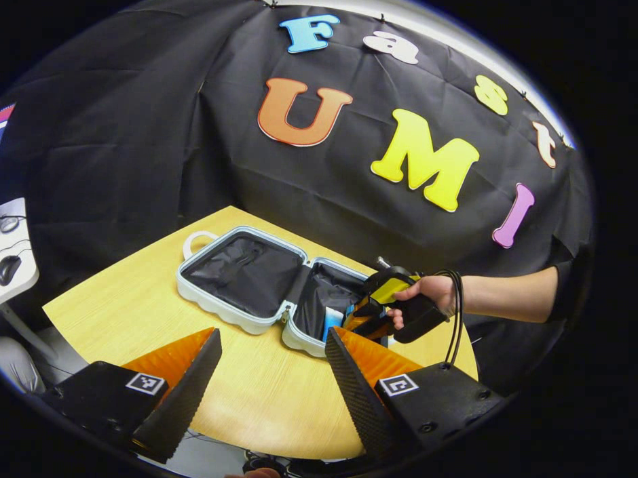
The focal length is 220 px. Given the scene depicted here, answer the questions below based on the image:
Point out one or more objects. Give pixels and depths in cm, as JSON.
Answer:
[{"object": "suitcase", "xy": [227, 314], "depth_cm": 33.1}, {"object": "wooden bench", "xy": [132, 301], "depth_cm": 27.6}]

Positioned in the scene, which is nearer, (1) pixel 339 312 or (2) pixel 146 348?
(2) pixel 146 348

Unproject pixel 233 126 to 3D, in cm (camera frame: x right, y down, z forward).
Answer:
(-28.5, -46.7, 64.0)

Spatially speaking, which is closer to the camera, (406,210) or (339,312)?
(339,312)

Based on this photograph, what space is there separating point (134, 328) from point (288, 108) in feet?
2.687

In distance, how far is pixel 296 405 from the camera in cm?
25.0

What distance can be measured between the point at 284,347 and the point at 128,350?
279 millimetres

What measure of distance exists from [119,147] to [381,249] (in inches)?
40.04

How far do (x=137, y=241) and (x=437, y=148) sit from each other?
1.218 meters

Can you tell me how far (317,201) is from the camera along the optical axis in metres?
0.733

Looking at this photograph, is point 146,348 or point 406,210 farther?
point 406,210

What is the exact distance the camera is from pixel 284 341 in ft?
1.158

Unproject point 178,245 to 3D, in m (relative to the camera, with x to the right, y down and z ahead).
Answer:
(-0.362, 0.017, 0.477)

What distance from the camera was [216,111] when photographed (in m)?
0.598

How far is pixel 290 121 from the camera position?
0.639 m

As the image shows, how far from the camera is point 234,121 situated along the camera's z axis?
24.88 inches

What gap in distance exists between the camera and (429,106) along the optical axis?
0.542 meters

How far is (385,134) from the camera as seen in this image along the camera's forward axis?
2.006ft
